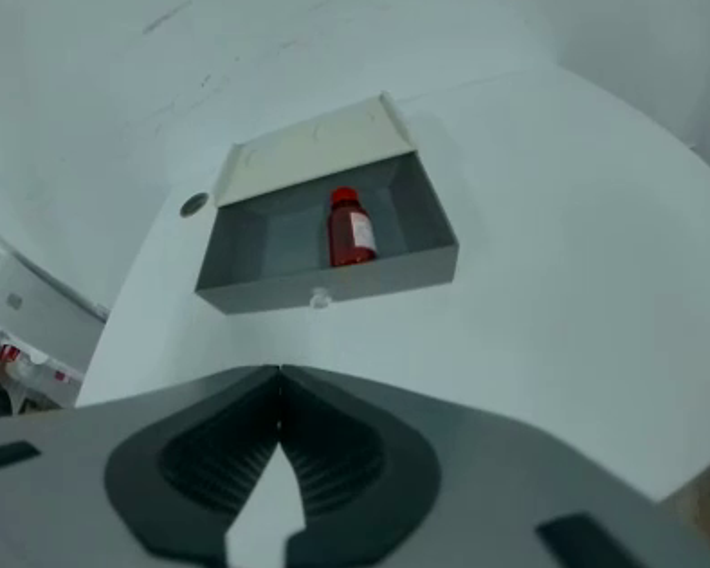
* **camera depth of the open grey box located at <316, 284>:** 22.5 centimeters
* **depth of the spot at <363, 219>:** 25.1 centimeters
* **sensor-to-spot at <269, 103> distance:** 39.9 centimeters
